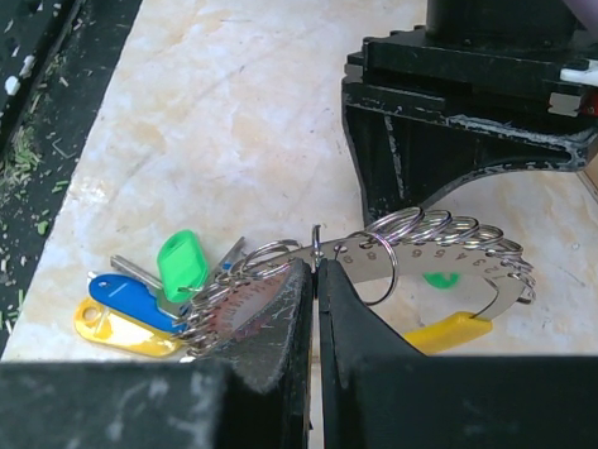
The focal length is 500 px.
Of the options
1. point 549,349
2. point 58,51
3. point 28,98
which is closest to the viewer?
point 549,349

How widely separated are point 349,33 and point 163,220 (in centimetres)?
18.6

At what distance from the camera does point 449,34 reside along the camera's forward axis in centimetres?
17.4

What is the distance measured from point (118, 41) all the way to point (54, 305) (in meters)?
0.178

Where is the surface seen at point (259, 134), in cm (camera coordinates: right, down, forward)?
(-2.2, -5.2, 28.7)

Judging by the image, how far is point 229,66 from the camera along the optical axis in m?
0.305

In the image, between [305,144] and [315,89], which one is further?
[315,89]

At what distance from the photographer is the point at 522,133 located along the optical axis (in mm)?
159

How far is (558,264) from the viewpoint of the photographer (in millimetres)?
287

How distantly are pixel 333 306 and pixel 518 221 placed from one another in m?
0.230

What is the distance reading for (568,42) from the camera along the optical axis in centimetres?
16.3

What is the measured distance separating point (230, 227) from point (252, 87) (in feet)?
0.310

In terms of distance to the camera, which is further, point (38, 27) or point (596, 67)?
point (38, 27)

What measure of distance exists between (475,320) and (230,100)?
7.42 inches

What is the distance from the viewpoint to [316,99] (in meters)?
0.307

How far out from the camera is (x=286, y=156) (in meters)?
0.284

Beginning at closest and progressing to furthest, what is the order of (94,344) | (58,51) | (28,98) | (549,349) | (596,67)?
(596,67)
(94,344)
(549,349)
(28,98)
(58,51)

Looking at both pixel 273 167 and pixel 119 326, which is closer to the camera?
pixel 119 326

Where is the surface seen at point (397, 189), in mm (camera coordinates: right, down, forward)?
(45, -16, 223)

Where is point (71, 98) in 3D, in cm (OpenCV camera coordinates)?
(-13.2, -7.4, 29.3)

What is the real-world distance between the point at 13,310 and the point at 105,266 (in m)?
0.046

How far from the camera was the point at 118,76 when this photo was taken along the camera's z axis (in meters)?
0.287

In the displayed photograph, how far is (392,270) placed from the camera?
157 millimetres
